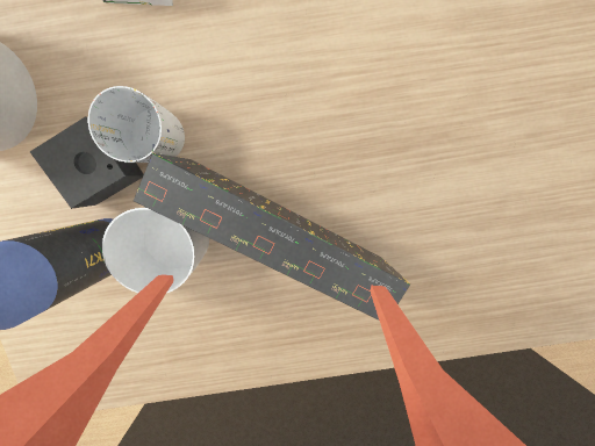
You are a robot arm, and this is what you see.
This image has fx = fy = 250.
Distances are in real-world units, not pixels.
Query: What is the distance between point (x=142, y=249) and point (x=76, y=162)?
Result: Approximately 4.4 inches.
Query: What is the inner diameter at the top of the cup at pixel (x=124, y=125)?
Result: Approximately 2.5 inches.
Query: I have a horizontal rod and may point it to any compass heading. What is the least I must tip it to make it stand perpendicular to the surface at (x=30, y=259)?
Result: Approximately 0°.
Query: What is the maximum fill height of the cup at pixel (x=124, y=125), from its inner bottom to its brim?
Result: Approximately 2.2 inches.
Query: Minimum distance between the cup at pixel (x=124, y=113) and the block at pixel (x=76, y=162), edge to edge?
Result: Approximately 0.3 inches.
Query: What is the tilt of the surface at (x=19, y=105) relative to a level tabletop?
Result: Approximately 84°.
